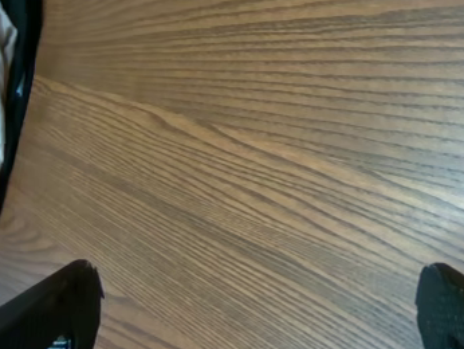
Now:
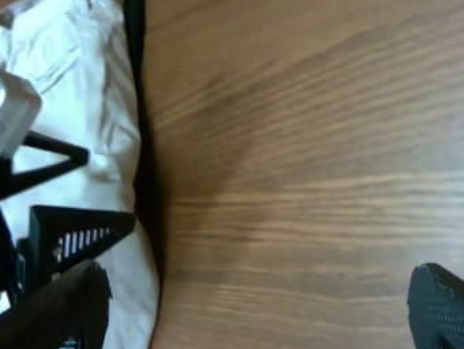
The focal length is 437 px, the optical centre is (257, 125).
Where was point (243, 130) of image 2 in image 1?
[353, 74]
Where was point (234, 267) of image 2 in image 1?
[279, 249]
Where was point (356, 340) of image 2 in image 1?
out of view
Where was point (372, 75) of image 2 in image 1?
out of view
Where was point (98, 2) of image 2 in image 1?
out of view
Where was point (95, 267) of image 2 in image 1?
on the gripper
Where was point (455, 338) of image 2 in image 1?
on the gripper
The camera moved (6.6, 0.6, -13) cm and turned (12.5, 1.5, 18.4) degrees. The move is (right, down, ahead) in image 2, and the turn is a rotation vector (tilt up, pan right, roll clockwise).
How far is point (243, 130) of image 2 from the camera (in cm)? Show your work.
In image 1: (353, 74)
Lens distortion: small
Corrected for the turn = (353, 74) rotated by (-12.5, -1.5, -18.4) degrees = (335, 143)
Disparity in x = 335 − 243 = 92 px
Pixels from centre = 335 − 257 = 78 px
Depth = (focal length × move right − pixels from centre × move ahead) ÷ disparity = (437 × 6.6 − 78 × (-13)) ÷ 92 = (2884.2 − (-1014)) ÷ 92 = 3898.2 ÷ 92 = 42.4 cm
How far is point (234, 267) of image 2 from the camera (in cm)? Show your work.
In image 1: (279, 249)
Lens distortion: small
Corrected for the turn = (279, 249) rotated by (-12.5, -1.5, -18.4) degrees = (327, 345)
Disparity in x = 327 − 234 = 93 px
Pixels from centre = 327 − 257 = 70 px
Depth = (focal length × move right − pixels from centre × move ahead) ÷ disparity = (437 × 6.6 − 70 × (-13)) ÷ 93 = (2884.2 − (-910)) ÷ 93 = 3794.2 ÷ 93 = 40.8 cm
